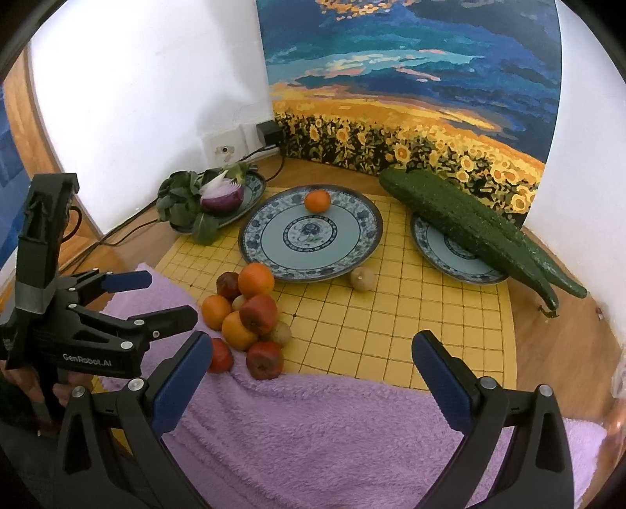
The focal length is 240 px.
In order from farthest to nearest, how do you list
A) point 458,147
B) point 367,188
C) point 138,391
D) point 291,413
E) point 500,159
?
point 367,188
point 458,147
point 500,159
point 291,413
point 138,391

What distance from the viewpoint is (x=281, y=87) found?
1.221 feet

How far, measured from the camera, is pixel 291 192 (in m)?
0.348

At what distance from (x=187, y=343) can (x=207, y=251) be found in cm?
24.9

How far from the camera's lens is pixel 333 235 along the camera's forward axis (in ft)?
0.959

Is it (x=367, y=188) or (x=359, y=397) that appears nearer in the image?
(x=359, y=397)

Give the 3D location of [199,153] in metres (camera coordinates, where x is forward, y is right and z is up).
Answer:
(0.436, -0.245, 0.234)

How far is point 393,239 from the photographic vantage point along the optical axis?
283 mm

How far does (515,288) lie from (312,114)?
0.423 metres

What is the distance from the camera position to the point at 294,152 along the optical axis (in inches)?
18.59

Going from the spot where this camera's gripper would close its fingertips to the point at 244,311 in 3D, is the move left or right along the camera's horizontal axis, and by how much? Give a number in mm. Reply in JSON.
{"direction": "left", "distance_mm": 58}

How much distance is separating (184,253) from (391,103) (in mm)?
377

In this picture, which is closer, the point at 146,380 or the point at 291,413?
the point at 146,380

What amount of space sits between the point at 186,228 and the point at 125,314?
159mm

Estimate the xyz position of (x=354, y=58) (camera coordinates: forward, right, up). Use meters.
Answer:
(0.261, 0.061, 0.306)

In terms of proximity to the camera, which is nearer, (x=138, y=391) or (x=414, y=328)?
(x=138, y=391)

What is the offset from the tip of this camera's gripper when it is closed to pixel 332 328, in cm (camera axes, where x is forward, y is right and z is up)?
(8.8, 1.6, -2.5)

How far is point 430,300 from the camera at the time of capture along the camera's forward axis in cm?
22.1

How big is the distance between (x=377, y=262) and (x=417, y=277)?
0.048 metres

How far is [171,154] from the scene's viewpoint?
0.405 metres

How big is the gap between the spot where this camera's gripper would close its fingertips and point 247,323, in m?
0.082

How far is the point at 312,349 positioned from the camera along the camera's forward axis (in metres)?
0.206

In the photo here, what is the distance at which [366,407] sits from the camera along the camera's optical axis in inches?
6.20

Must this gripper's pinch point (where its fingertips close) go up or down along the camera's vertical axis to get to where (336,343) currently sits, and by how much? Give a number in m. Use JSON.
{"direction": "down", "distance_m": 0.036}

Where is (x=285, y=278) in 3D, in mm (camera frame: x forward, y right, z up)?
(244, -29, -16)

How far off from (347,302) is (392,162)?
0.834 ft

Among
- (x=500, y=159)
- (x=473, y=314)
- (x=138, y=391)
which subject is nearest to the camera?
(x=138, y=391)
